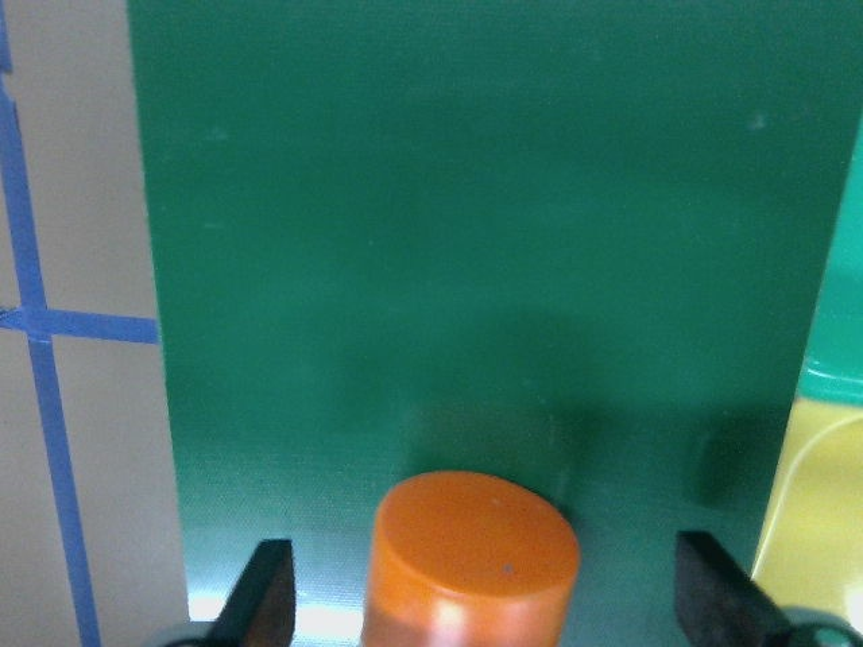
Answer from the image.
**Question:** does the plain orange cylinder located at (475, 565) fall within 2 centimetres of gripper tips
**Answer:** No

